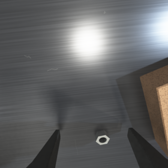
Which is nearer to the camera, would you say: point (140,65) or point (52,130)?
=> point (140,65)
Which is nearer to the camera, would you say: point (102,167) or point (162,37)?
=> point (162,37)
Which is nearer to the camera, would you say: point (96,108) or point (127,8)?
=> point (127,8)
distance from camera to the nut seen at (102,139), in mm? Leave out the unit.
=> 120
Depth estimate for point (132,115), please. In mm, please. Leave out the unit.
=> 113
